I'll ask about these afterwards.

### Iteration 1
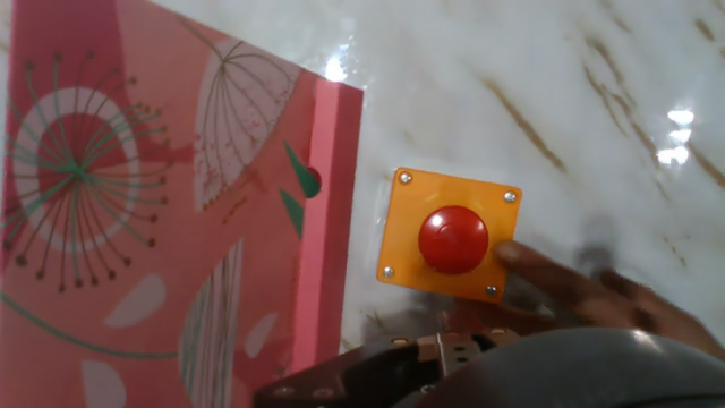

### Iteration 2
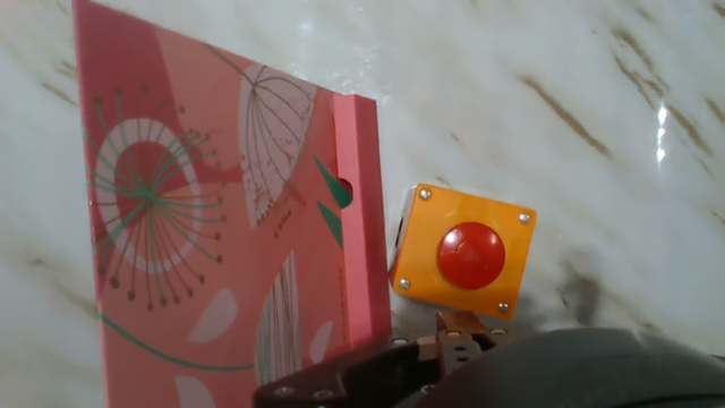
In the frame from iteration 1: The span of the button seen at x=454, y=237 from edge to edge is 0.05 metres.
